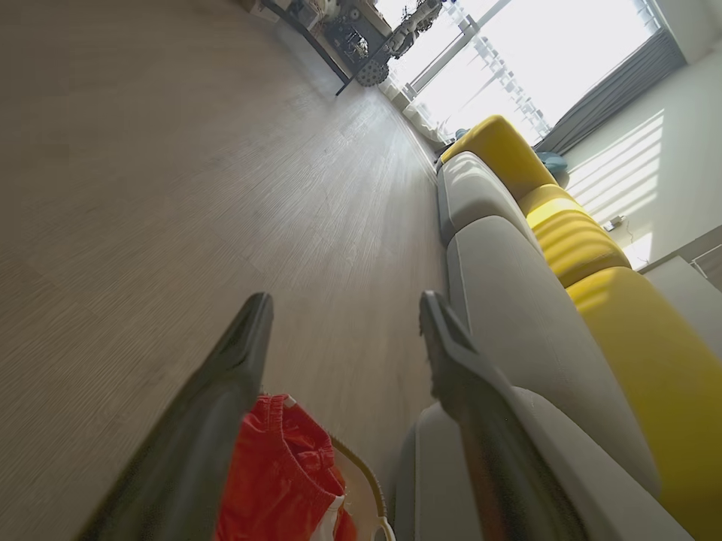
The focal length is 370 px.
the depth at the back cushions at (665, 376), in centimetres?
125.3 cm
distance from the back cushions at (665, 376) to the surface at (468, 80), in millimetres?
3197 mm
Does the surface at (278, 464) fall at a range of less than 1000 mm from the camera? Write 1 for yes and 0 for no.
1
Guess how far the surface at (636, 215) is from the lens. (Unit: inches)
93.7 in
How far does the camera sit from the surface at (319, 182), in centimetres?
132.8 cm
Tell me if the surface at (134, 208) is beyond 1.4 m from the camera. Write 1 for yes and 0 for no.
0
